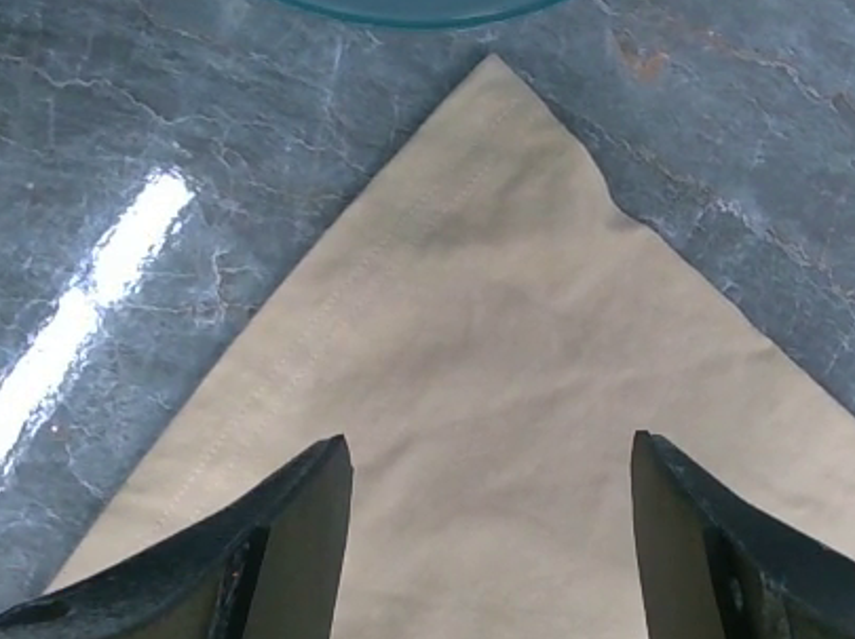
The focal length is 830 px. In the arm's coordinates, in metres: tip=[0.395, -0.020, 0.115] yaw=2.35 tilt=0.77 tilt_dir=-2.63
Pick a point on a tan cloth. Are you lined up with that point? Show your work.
Tan cloth: at (482, 325)
Going straight down, the gripper lands at: (407, 371)
Offset right in the image ≈ 0.023 m
Offset up in the image ≈ 0.013 m
Image right, in the arm's axes = (cos(yaw), sin(yaw)) = (cos(2.35), sin(2.35)) = (-0.703, 0.711)
Image up, in the arm's axes = (-sin(yaw), cos(yaw)) = (-0.711, -0.703)
Move = offset right × image right + offset up × image up = 0.023 × (-0.703, 0.711) + 0.013 × (-0.711, -0.703) = (-0.025, 0.007) m
Goal = tip + move = (0.395, -0.020) + (-0.025, 0.007) = (0.370, -0.013) m
Distance to move = √((-0.025)² + 0.007²) = 0.026 m
Lined up (within 0.02 m)? 0.026 ≥ 0.02, so no
